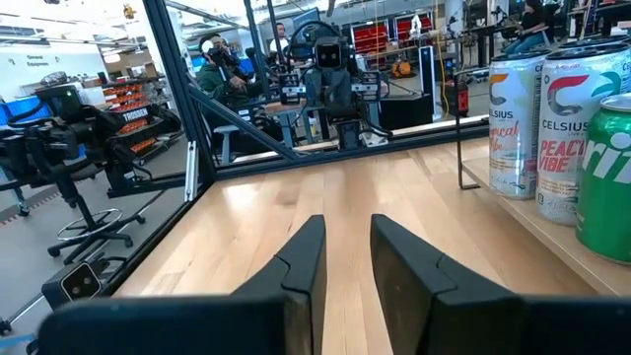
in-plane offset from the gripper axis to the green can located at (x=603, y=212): 20.9 cm right, 5.4 cm down
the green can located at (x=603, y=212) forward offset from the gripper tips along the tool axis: 12.0 cm
